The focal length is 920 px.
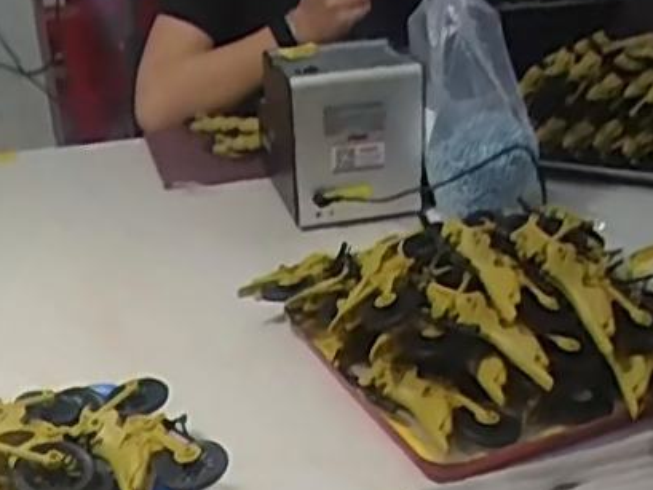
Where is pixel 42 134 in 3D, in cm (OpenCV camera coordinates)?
(-68.2, -26.4, 221.0)

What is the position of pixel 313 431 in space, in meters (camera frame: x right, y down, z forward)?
(-0.008, 0.119, 0.587)

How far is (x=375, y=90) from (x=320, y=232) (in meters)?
0.143

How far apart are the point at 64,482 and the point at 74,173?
2.032 ft

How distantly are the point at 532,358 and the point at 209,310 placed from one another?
0.976 ft

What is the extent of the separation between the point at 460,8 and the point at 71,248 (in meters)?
0.407

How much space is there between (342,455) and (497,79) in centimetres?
39.6

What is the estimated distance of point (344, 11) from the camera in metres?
1.021

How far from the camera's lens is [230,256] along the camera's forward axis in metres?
0.836

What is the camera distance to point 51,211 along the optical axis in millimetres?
900

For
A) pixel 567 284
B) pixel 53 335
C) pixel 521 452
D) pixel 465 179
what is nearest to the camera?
pixel 521 452

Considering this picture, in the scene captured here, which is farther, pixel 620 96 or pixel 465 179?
pixel 620 96

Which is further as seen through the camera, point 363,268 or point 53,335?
point 53,335

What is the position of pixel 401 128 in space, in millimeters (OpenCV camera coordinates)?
(67, -104, 829)

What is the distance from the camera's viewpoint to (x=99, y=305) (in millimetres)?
771

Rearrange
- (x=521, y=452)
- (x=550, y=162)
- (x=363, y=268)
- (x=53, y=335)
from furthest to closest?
1. (x=550, y=162)
2. (x=53, y=335)
3. (x=363, y=268)
4. (x=521, y=452)

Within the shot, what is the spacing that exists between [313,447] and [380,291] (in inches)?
4.48

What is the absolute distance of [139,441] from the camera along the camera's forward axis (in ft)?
1.654

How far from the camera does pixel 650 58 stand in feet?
3.158

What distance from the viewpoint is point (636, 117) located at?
0.958 metres

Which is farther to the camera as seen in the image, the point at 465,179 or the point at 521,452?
the point at 465,179

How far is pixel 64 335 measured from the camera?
737mm

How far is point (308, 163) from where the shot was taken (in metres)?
0.818
